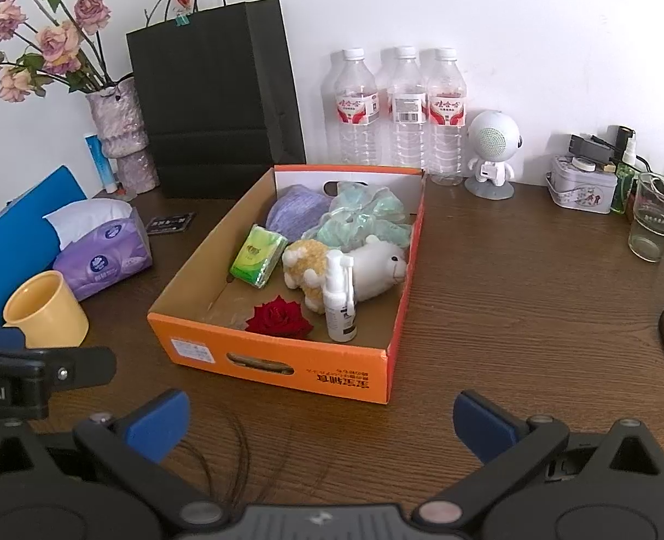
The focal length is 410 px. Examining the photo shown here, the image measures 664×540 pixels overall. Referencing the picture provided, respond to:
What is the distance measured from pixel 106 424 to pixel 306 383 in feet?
0.894

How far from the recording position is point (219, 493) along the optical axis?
11.26 inches

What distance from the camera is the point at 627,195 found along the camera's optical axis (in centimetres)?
53.9

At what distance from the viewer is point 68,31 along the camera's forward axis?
1.594ft

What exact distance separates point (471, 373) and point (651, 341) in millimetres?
232

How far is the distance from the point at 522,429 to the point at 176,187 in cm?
74.2

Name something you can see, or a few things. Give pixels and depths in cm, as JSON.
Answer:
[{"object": "bare counter", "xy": [514, 296], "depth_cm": 43.6}]

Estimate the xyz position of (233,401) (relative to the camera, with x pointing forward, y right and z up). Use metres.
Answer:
(0.361, -0.093, -0.122)

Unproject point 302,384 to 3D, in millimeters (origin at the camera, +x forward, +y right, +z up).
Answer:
(349, -26, -101)

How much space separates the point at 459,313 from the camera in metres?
0.423

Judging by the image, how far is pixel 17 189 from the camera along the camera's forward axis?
107.3cm

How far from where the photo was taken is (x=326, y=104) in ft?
2.219

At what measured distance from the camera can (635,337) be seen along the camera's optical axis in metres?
0.360

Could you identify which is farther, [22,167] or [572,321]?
[22,167]

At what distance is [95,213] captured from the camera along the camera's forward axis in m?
0.507

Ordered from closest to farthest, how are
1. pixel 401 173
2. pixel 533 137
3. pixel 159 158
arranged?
pixel 401 173
pixel 533 137
pixel 159 158

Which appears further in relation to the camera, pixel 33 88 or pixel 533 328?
pixel 33 88

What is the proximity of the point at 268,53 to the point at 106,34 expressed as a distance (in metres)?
0.428
